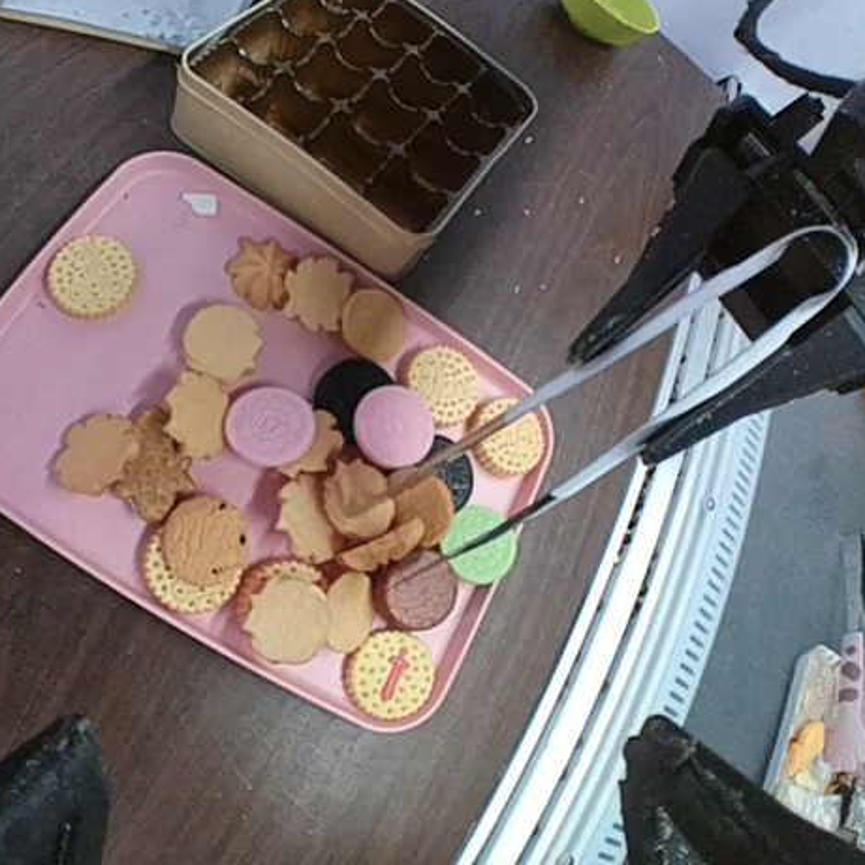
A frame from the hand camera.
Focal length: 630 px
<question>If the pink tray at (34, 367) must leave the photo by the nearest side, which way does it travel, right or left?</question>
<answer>left</answer>
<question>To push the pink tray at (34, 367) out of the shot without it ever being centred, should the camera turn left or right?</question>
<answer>right</answer>
